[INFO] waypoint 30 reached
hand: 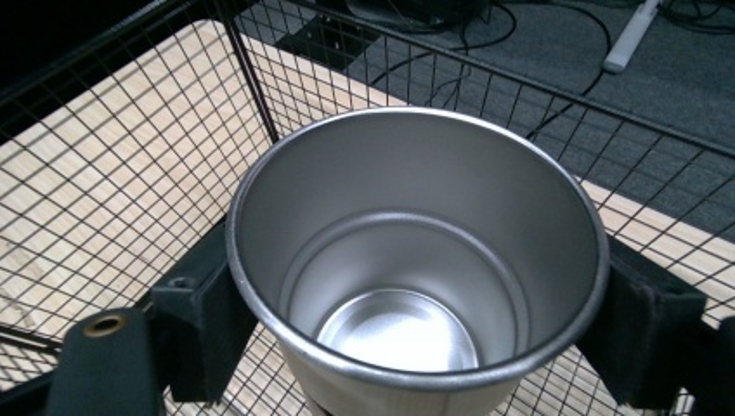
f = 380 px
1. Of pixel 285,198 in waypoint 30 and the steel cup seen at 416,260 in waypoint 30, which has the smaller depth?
Pixel 285,198 in waypoint 30
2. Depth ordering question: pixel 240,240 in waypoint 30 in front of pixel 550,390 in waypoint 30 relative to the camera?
Yes
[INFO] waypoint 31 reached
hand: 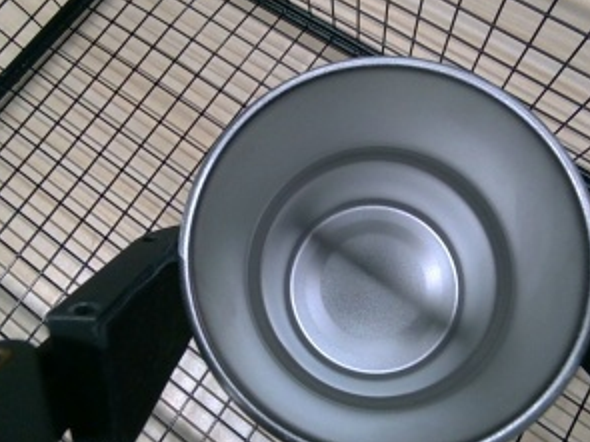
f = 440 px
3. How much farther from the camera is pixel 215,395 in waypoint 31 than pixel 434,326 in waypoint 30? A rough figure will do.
4 centimetres
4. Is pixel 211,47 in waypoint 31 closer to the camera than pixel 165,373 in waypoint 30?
No
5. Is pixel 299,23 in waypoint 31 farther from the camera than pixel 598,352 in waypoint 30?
Yes
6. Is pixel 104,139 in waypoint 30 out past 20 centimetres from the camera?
Yes
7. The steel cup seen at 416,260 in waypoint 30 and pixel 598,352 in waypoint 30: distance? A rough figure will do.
About 6 centimetres
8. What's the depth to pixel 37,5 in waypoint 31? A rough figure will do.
About 22 centimetres
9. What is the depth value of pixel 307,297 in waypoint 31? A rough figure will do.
About 9 centimetres
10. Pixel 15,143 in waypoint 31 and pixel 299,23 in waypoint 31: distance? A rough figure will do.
About 14 centimetres
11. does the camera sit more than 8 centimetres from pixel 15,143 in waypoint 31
Yes
